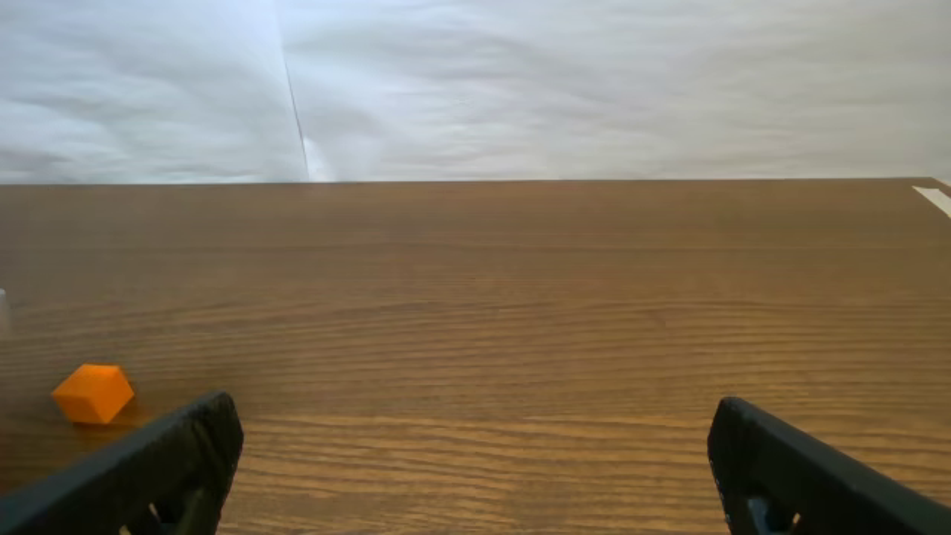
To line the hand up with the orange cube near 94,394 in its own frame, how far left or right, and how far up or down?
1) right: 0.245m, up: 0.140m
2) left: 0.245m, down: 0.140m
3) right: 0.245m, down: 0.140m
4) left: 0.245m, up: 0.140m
2
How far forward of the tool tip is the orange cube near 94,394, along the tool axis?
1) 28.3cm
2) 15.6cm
2
